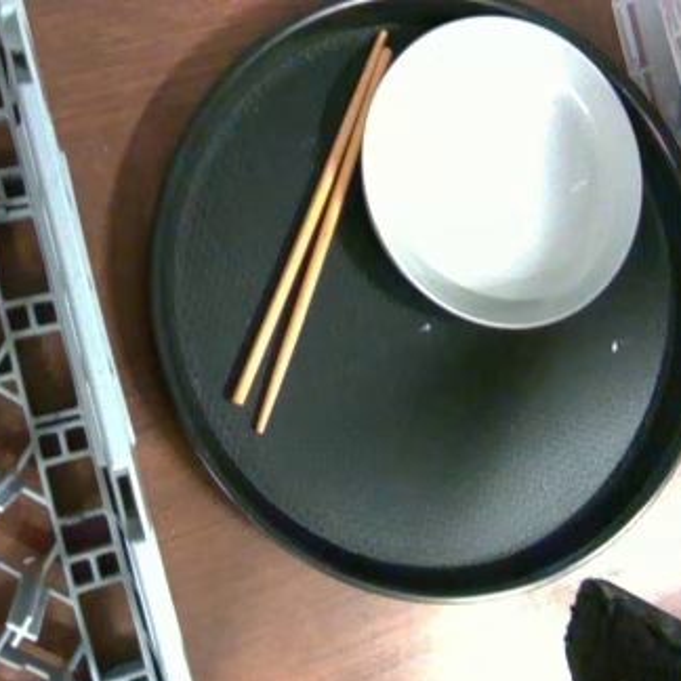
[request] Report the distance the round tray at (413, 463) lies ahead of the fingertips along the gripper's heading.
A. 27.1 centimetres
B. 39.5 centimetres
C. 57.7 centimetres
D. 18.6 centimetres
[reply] A
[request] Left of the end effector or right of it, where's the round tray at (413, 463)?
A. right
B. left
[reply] A
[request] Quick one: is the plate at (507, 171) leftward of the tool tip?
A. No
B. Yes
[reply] A
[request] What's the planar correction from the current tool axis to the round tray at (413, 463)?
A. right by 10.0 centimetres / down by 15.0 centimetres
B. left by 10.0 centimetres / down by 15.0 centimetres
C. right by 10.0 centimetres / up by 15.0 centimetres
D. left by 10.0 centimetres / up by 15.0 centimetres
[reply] A
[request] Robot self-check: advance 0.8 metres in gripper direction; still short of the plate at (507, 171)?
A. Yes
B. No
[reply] B
